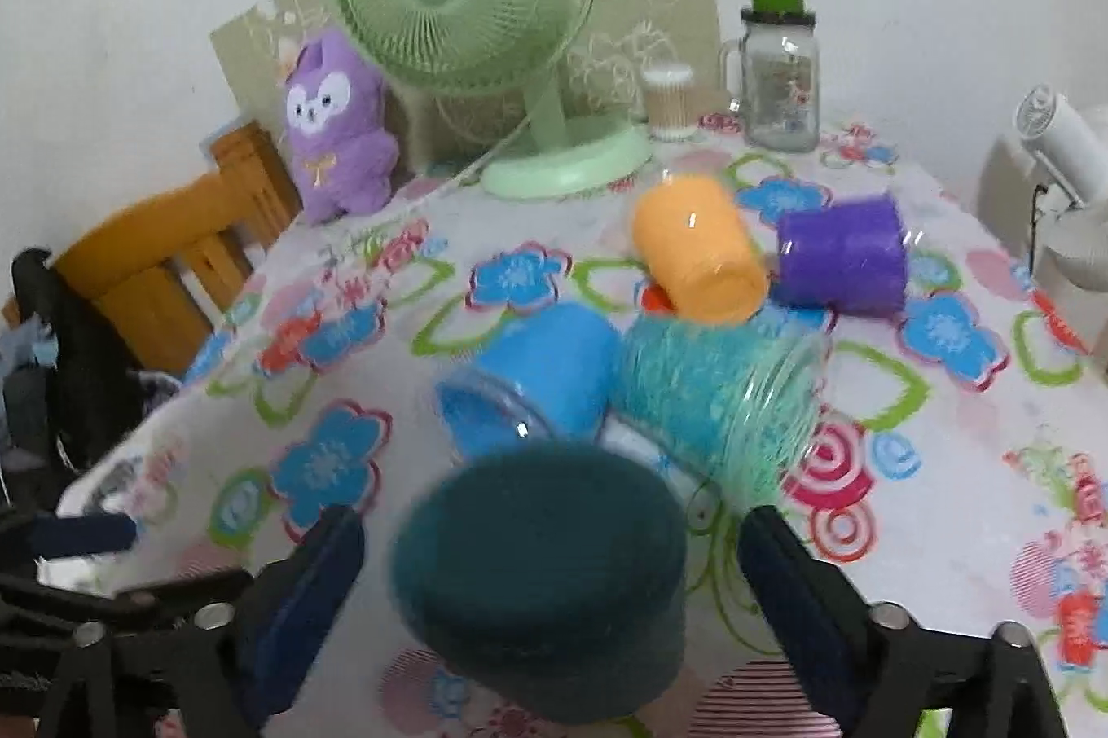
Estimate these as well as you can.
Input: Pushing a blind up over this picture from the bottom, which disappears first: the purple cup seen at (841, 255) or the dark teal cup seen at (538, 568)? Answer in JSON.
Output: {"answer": "the dark teal cup"}
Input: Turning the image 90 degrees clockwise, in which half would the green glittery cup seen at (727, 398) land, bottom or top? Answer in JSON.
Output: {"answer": "bottom"}
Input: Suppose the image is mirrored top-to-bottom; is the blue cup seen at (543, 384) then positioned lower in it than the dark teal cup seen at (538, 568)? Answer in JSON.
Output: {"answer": "yes"}
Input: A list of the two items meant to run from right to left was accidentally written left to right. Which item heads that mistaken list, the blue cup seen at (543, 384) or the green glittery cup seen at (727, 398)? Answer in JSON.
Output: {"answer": "the blue cup"}
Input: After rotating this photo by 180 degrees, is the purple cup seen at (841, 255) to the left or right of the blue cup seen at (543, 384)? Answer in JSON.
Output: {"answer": "left"}
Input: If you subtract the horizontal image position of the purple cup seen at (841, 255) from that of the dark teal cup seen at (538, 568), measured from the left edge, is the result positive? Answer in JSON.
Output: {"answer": "no"}
